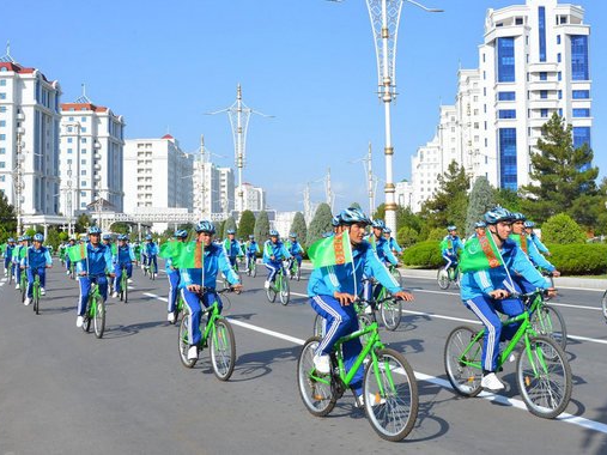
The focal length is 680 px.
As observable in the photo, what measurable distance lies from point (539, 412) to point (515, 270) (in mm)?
1572

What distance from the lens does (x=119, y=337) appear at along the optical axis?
11752mm

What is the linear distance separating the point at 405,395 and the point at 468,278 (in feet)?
5.84

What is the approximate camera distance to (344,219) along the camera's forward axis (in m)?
5.86

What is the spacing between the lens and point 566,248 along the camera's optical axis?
2411 cm

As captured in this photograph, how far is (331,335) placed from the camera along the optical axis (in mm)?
5749

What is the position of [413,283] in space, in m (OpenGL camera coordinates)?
(4.09, -2.07, -25.01)

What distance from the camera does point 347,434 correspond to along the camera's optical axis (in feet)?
18.1

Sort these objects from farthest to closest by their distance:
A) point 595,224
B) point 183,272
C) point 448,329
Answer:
1. point 595,224
2. point 448,329
3. point 183,272

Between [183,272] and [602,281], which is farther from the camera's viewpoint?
[602,281]

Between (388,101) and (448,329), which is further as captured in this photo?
(388,101)

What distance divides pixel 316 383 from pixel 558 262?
20.1m

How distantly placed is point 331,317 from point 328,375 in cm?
50

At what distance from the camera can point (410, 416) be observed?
5109mm

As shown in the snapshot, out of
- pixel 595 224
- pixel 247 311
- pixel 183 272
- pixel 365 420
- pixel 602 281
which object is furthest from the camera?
pixel 595 224

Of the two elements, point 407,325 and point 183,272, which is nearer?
point 183,272

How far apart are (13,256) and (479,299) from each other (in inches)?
924

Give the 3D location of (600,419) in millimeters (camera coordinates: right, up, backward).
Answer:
(2543, -1647, -5708)

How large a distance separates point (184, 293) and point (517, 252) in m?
4.09

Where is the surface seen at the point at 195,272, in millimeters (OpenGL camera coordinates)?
(-1349, -563, -8553)

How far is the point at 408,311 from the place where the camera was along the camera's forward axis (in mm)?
14592

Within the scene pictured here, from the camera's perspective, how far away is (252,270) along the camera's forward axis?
105 ft

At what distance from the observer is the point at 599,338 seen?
10333 millimetres
